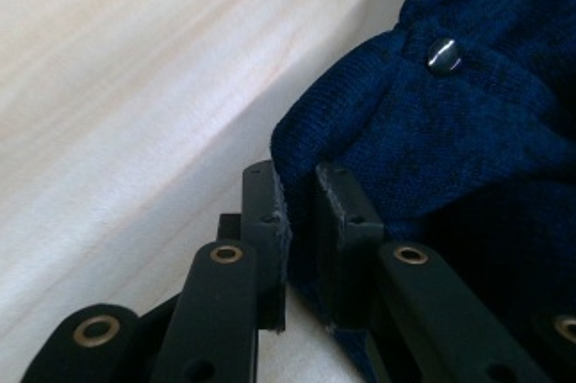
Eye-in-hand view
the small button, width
About 0.4 in.
